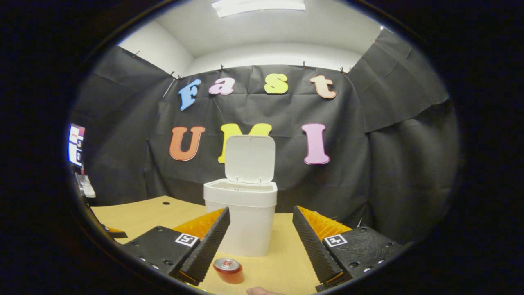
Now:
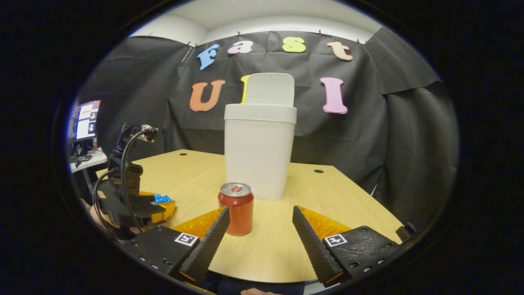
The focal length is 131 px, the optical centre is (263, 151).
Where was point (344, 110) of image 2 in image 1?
[326, 160]
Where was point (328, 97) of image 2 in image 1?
[310, 147]
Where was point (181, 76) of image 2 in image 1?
[162, 115]
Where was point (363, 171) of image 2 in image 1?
[347, 211]
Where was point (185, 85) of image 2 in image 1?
[165, 127]
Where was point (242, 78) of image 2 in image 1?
[222, 127]
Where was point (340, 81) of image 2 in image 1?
[322, 126]
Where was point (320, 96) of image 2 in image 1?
[302, 147]
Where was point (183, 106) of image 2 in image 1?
[163, 152]
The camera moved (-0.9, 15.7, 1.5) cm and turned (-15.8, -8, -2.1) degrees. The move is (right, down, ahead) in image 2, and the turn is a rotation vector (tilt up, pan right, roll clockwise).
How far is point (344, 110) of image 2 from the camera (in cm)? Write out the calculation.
In image 1: (326, 160)
Lens distortion: too large to triangulate
Estimated depth ≈ 65.8 cm
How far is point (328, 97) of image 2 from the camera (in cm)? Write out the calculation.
In image 1: (310, 147)
Lens distortion: too large to triangulate
Estimated depth ≈ 68.8 cm
